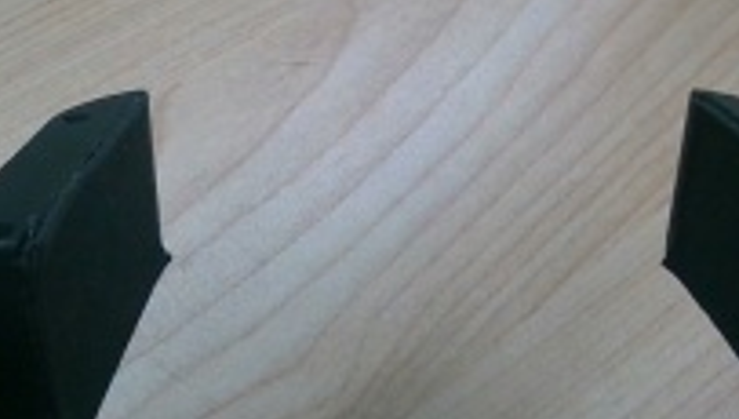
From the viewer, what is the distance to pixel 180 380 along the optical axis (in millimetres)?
141

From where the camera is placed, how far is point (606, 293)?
150mm

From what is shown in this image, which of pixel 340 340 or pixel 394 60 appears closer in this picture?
pixel 340 340

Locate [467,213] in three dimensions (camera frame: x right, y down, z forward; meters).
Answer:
(0.019, 0.000, 0.157)

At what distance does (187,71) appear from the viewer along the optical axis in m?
0.17

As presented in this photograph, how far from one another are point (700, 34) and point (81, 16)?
0.14 meters

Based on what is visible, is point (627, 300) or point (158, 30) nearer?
point (627, 300)

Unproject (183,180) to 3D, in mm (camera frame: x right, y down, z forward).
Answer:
(-38, -6, 160)

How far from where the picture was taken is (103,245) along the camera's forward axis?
0.09 metres

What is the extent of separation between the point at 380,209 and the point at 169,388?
0.05m

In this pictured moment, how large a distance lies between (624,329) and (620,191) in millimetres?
29

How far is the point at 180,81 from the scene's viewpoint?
171mm

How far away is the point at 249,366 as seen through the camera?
0.469 ft

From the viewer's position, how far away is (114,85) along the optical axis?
0.17 metres

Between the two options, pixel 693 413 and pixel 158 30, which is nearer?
pixel 693 413

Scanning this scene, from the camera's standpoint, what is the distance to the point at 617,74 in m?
0.17

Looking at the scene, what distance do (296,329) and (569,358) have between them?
4.9 centimetres

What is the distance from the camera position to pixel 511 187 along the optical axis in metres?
0.16

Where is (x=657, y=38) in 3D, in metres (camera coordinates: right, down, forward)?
(0.065, -0.039, 0.177)

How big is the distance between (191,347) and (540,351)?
0.06 metres

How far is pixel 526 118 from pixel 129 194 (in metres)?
0.10
